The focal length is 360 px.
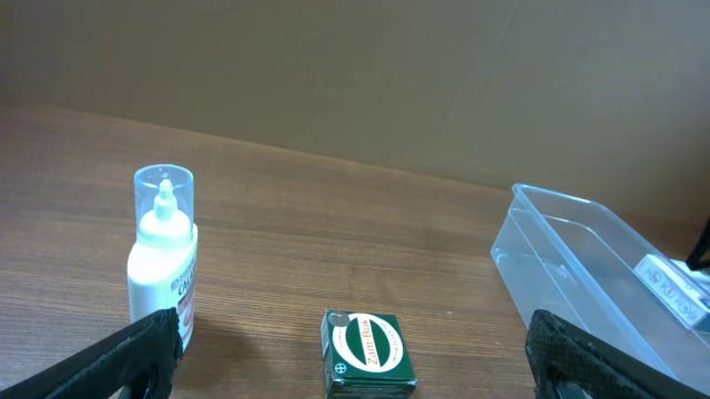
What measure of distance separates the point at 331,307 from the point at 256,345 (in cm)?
7.7

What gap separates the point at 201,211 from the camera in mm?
407

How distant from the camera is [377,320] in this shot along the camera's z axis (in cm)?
29.4

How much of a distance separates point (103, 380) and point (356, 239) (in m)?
0.369

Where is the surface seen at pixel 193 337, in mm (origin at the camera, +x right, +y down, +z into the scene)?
(-123, 104, 271)

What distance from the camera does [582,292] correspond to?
0.993ft

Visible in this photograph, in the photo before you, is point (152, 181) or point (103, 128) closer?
point (152, 181)

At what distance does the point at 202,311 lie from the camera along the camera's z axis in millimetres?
292

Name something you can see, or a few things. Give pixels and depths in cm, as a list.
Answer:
- green box (366, 354): 26.1 cm

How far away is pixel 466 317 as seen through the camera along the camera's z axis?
0.363 metres

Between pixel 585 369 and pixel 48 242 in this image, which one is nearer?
pixel 585 369

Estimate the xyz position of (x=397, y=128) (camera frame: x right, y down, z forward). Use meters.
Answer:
(0.069, -0.122, 0.606)

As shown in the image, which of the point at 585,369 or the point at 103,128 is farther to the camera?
the point at 103,128

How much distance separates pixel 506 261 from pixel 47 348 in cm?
44.0

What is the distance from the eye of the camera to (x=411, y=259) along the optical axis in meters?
0.424

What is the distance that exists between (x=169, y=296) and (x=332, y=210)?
0.288 meters

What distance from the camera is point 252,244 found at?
1.245ft

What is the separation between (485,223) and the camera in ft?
1.812
